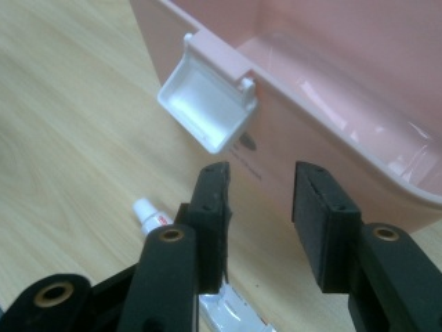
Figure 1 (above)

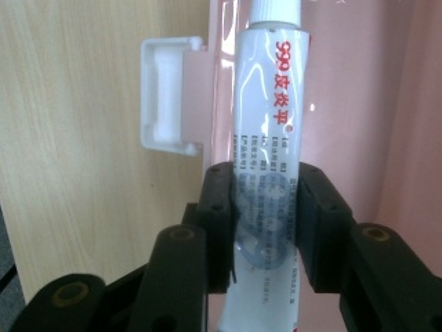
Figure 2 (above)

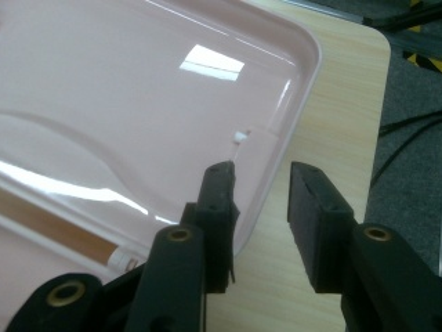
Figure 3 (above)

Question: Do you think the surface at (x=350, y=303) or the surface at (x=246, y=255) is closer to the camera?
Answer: the surface at (x=350, y=303)

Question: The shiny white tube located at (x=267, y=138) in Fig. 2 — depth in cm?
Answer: 8.4 cm

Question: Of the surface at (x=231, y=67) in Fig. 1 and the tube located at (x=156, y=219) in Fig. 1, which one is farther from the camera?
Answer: the tube located at (x=156, y=219) in Fig. 1

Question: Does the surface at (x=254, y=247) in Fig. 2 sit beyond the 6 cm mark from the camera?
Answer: yes

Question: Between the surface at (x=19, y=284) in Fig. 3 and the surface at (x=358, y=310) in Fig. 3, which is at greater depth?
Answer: the surface at (x=19, y=284) in Fig. 3

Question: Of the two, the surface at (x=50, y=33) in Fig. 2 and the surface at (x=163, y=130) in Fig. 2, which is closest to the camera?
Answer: the surface at (x=163, y=130) in Fig. 2

